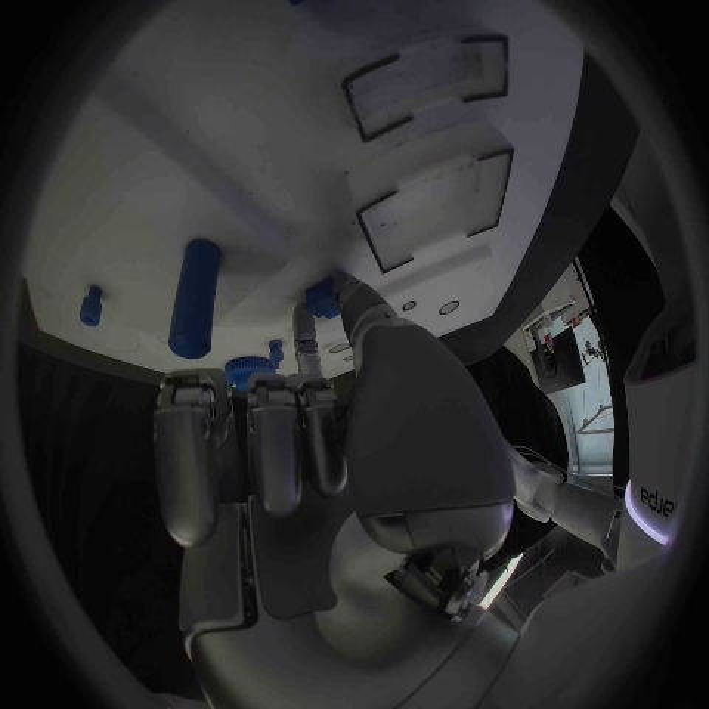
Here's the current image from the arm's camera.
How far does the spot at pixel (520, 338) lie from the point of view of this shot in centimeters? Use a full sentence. The depth of the spot at pixel (520, 338) is 118.7 centimetres.
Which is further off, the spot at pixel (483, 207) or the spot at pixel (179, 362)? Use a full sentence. Measured from the camera, the farther of the spot at pixel (483, 207) and the spot at pixel (179, 362) is the spot at pixel (179, 362).
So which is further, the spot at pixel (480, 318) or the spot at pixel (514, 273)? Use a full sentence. Checking the spot at pixel (480, 318) against the spot at pixel (514, 273), the farther from the camera turns out to be the spot at pixel (480, 318).
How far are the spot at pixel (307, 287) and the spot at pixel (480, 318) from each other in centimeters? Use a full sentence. The real-world distance between the spot at pixel (307, 287) and the spot at pixel (480, 318) is approximately 24.4 centimetres.
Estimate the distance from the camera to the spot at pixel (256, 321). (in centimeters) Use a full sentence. As far as I can tell, the spot at pixel (256, 321) is 15.1 centimetres from the camera.
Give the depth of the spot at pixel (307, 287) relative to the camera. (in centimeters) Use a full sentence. In this image, the depth of the spot at pixel (307, 287) is roughly 13.2 centimetres.
